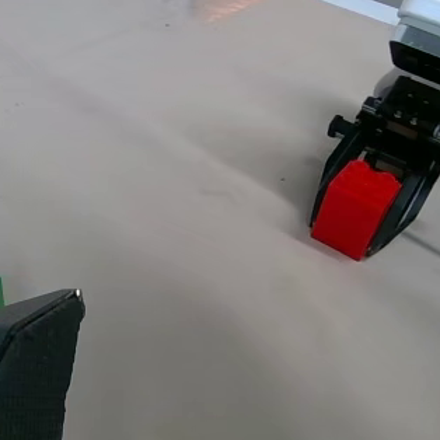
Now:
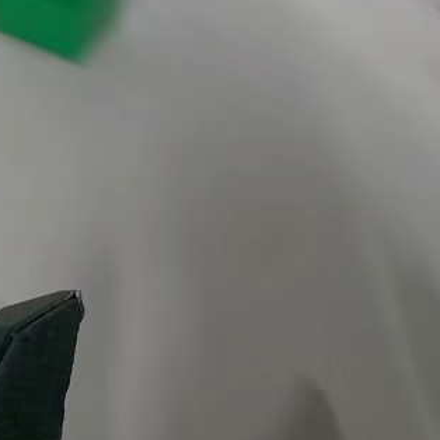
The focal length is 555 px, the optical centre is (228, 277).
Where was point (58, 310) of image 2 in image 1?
on the gripper
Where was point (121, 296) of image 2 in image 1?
out of view
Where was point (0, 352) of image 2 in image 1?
on the gripper
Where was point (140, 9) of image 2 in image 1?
hidden
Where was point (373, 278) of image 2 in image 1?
out of view
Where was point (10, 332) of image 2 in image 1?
on the gripper
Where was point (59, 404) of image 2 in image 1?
on the gripper
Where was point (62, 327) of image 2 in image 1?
on the gripper
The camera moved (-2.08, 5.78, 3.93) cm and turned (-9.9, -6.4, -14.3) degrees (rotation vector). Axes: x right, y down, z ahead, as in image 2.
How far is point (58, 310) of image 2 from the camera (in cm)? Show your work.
In image 1: it moves with the camera, so can't triangulate
Depth by eye ~ 8.8 cm
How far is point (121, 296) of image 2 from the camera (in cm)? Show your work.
In image 1: out of view, so can't triangulate
Depth by eye ~ 13.3 cm
